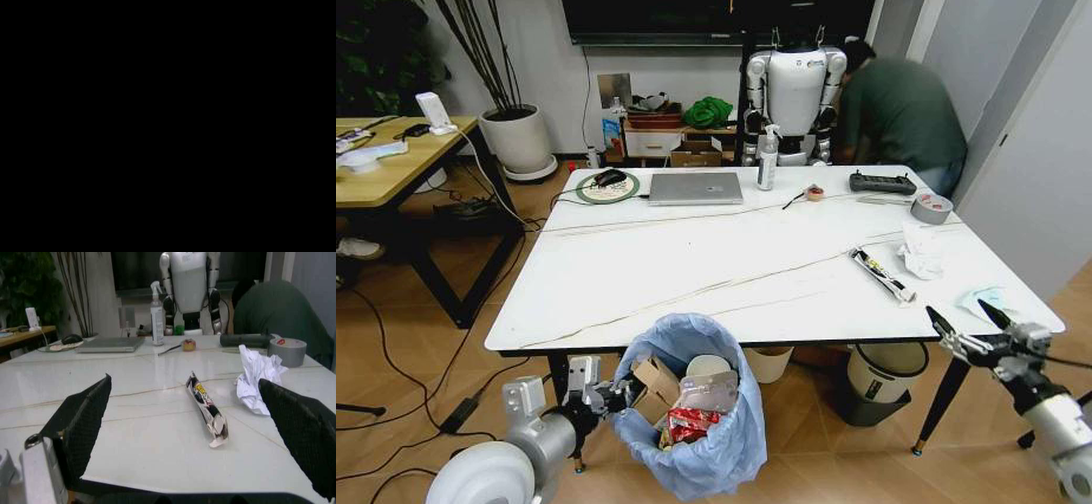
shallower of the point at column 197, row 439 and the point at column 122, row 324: point at column 197, row 439
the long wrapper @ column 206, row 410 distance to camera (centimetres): 34.1
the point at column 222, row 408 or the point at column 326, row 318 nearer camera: point at column 222, row 408
